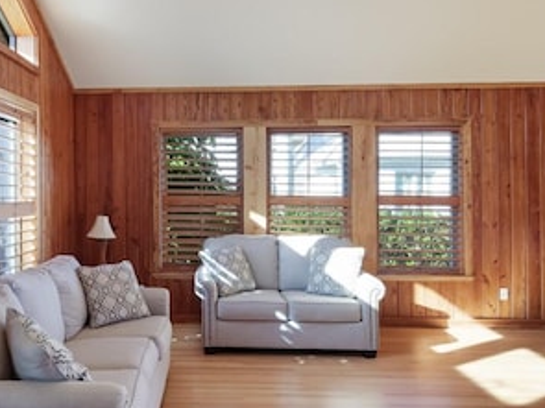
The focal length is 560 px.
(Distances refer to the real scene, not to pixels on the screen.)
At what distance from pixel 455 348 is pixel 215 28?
346cm

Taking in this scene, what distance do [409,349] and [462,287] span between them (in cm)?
118

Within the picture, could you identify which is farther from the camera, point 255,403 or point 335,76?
point 335,76

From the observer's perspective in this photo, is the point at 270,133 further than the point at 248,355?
Yes

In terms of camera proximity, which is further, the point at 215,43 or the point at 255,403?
the point at 215,43

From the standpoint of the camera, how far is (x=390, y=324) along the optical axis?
5913mm

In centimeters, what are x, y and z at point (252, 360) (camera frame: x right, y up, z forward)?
(-19, -125, 465)

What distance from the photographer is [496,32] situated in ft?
16.9

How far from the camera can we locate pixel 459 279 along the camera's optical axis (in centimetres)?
598

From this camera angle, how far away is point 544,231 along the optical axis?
6.04 meters

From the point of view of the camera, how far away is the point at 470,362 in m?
4.86

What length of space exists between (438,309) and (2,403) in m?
4.70

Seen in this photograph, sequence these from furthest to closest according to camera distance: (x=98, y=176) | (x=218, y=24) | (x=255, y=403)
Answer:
1. (x=98, y=176)
2. (x=218, y=24)
3. (x=255, y=403)

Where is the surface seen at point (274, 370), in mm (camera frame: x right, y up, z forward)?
(-19, -1252, 4447)

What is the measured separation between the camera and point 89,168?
5.65 metres

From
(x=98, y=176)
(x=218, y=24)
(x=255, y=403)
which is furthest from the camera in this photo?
(x=98, y=176)

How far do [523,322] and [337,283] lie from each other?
216 cm

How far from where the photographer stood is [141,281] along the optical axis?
5.73 meters

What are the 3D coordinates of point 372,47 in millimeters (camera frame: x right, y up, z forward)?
(873, 1438, 5228)

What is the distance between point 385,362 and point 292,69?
271 cm

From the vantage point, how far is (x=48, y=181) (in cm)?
474

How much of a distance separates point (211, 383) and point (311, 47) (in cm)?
301

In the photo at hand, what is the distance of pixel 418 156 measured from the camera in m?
6.01
